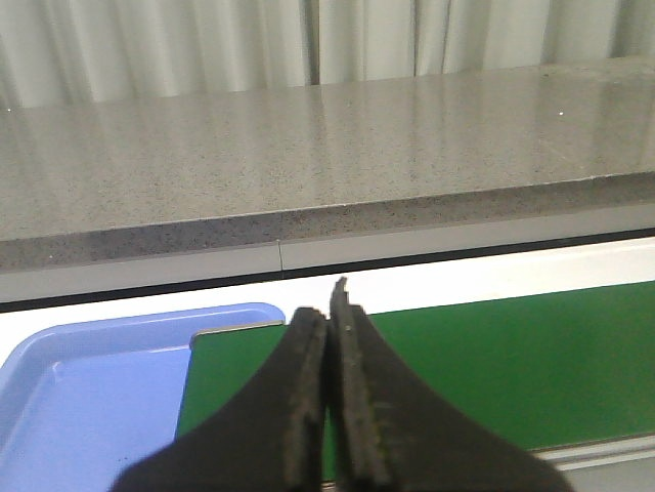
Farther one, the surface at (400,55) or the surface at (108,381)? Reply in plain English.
Comparing how far the surface at (400,55) and the surface at (108,381) are from the camera, the farther is the surface at (400,55).
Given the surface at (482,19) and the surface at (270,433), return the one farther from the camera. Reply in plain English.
Of the surface at (482,19) and the surface at (270,433), the one sitting further away is the surface at (482,19).
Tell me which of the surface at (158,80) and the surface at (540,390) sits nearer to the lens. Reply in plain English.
Out of the surface at (158,80) and the surface at (540,390), closest to the camera is the surface at (540,390).
